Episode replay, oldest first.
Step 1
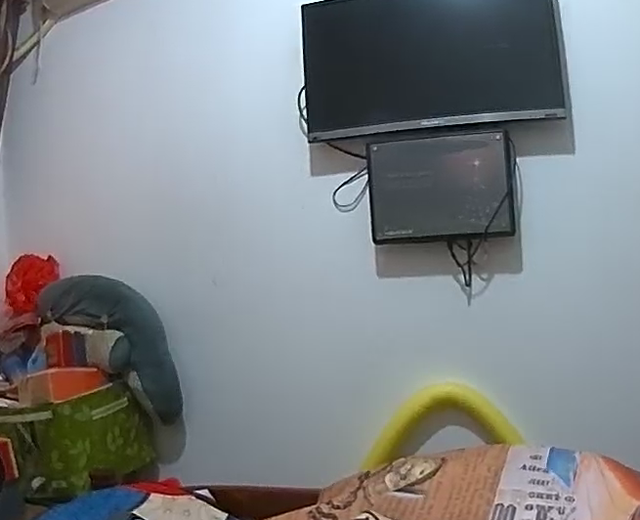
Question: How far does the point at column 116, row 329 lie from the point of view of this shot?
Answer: 1.86 meters.

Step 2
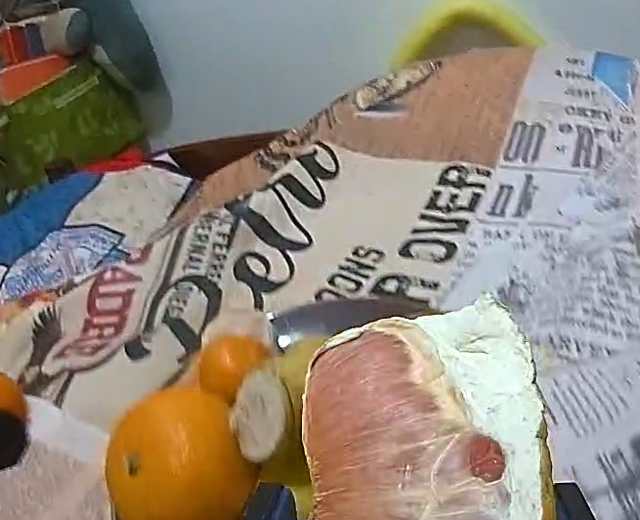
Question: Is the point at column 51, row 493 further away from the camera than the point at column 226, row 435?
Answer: Yep.

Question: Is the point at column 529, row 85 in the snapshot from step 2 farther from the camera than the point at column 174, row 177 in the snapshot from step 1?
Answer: Nope.

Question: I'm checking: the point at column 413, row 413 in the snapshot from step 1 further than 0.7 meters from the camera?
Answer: Yep.

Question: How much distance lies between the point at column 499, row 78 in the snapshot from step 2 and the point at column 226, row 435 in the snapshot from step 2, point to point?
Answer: 0.47 meters.

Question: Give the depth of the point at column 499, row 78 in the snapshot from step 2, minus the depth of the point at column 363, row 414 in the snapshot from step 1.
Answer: -1.21 meters.

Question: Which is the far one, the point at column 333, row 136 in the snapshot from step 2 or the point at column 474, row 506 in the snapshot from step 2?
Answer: The point at column 333, row 136 in the snapshot from step 2.

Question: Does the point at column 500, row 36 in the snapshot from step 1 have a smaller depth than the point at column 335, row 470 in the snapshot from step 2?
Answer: Nope.

